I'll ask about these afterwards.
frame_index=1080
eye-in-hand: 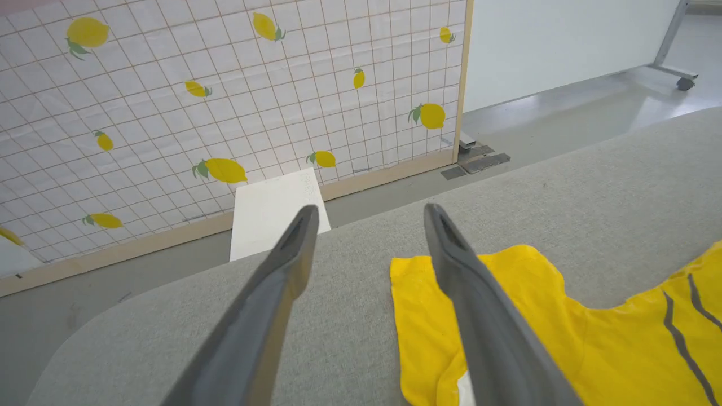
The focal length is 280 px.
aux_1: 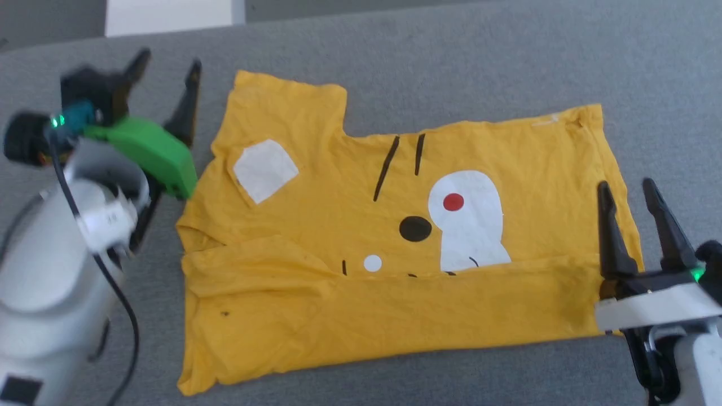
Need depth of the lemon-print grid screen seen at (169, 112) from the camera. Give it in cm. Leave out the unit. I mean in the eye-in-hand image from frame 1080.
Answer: 60
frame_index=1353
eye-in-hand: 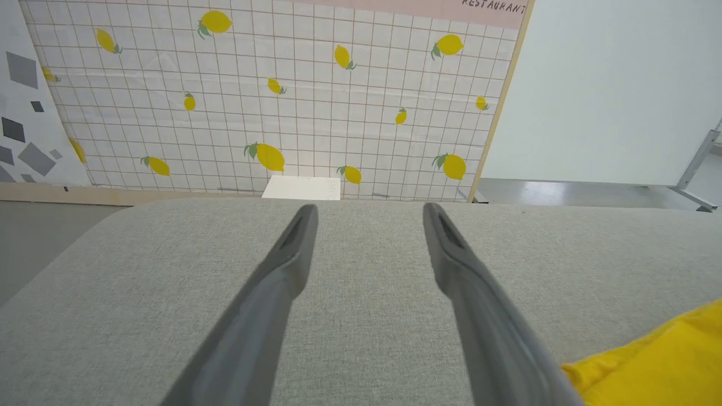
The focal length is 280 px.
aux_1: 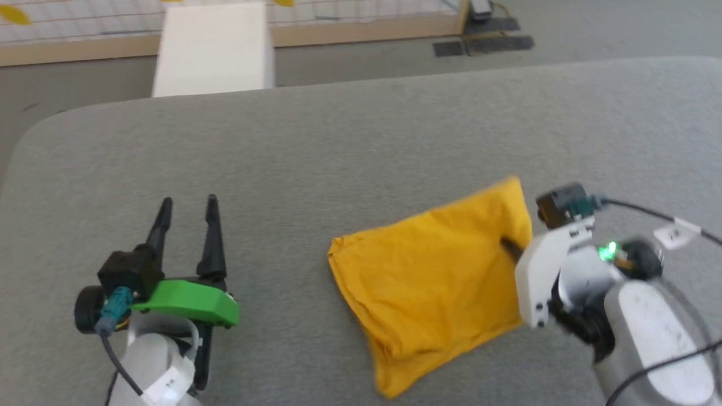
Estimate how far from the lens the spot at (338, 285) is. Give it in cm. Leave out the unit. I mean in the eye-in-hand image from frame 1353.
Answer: 25
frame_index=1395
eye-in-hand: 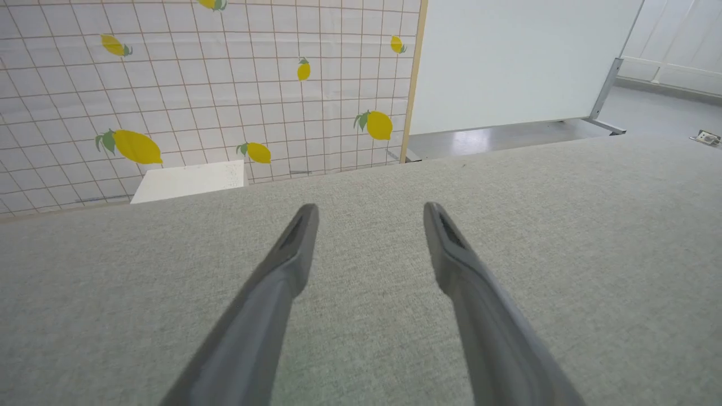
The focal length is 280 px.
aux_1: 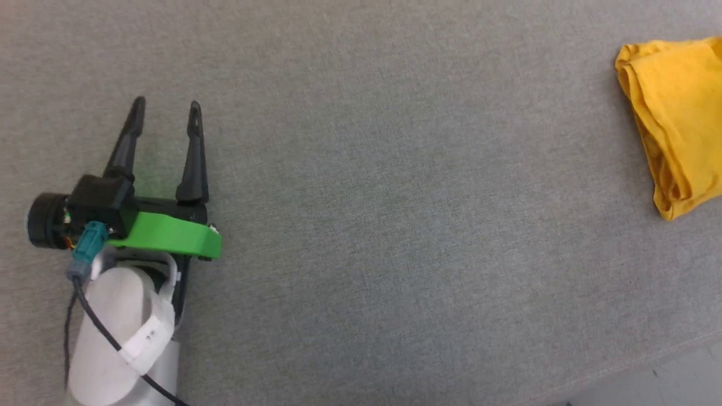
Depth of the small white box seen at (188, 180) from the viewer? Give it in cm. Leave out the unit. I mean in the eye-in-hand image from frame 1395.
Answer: 63
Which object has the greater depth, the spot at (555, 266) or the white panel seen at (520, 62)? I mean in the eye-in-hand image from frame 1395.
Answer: white panel seen at (520, 62)
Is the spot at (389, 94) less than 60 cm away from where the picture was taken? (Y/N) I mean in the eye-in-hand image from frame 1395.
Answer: N
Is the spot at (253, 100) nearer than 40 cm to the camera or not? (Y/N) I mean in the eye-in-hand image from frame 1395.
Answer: N
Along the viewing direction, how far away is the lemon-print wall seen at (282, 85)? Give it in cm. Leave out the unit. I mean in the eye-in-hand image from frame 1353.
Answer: 75
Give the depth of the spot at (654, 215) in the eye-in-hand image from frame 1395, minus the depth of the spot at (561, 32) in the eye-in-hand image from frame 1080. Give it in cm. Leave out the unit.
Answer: -75
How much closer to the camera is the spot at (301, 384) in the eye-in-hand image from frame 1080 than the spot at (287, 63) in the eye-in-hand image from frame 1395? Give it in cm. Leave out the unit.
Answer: 43
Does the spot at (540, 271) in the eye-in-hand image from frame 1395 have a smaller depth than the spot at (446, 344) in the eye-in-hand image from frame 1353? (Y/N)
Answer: Y
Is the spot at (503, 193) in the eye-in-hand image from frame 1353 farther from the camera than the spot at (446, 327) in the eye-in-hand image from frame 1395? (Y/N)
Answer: Y
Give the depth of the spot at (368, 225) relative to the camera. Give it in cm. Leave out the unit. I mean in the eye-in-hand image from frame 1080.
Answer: 32
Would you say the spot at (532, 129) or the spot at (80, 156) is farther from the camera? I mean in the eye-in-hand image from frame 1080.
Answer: spot at (532, 129)
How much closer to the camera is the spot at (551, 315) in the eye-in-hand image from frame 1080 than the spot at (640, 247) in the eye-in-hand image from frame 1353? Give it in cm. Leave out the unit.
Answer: 13
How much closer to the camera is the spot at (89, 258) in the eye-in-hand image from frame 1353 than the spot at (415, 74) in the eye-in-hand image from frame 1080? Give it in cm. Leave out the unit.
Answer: 44
